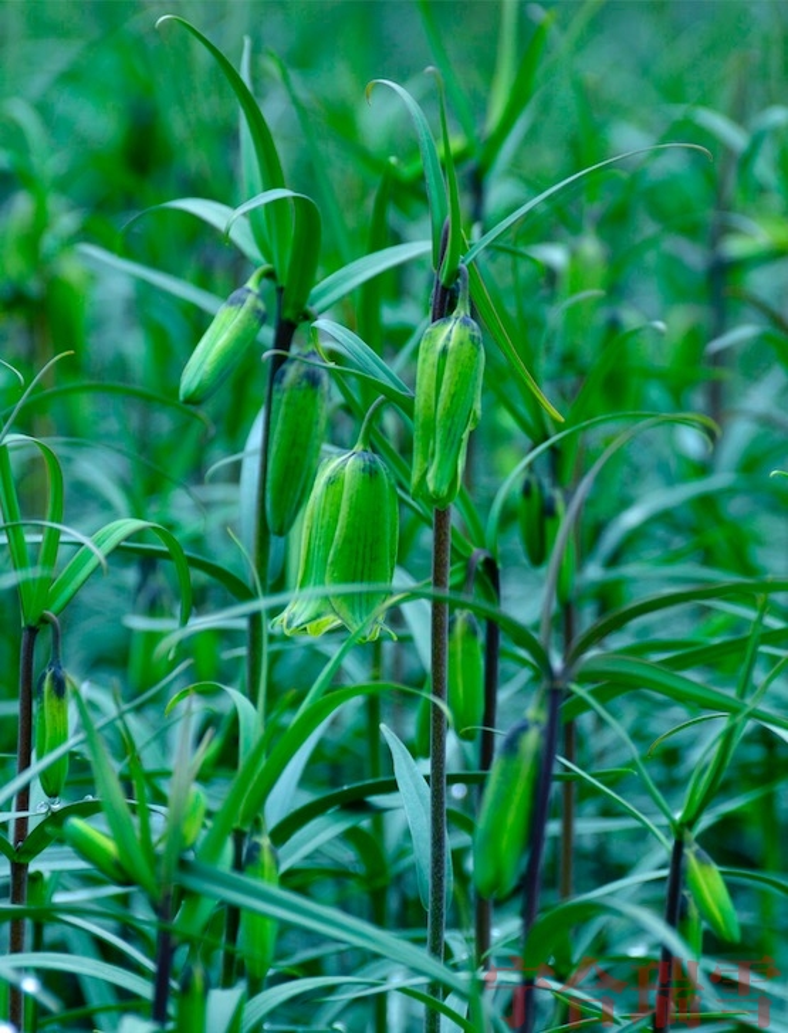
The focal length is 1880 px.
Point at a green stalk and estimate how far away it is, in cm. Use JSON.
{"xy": [260, 521], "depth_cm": 35.7}
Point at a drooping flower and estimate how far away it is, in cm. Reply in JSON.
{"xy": [345, 548], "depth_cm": 32.1}
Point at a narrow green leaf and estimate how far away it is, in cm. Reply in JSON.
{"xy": [315, 921], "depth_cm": 26.9}
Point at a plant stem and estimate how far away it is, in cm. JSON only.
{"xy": [438, 747], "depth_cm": 31.6}
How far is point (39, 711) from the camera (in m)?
0.326
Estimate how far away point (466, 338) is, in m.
0.302
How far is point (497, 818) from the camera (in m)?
0.271
